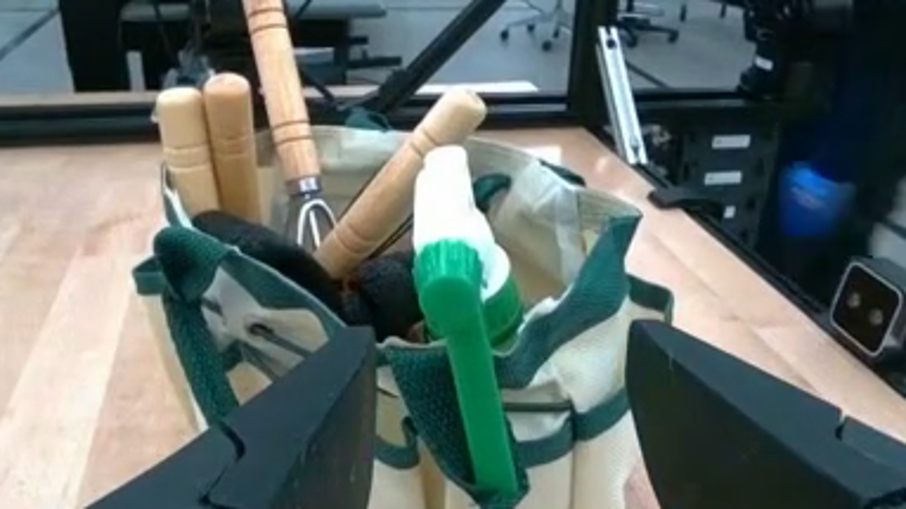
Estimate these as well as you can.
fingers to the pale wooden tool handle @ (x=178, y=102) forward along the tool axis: 18.5 centimetres
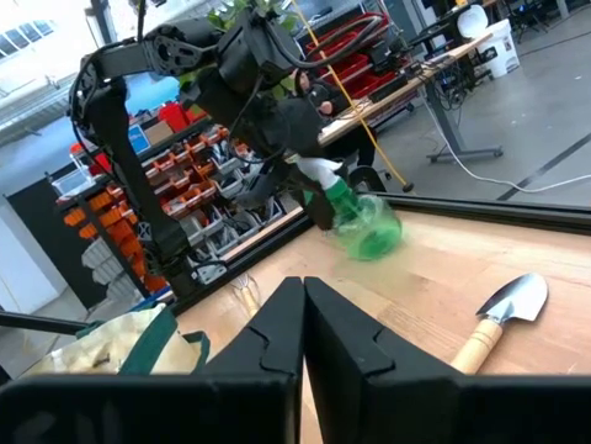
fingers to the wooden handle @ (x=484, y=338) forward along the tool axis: 16.1 centimetres
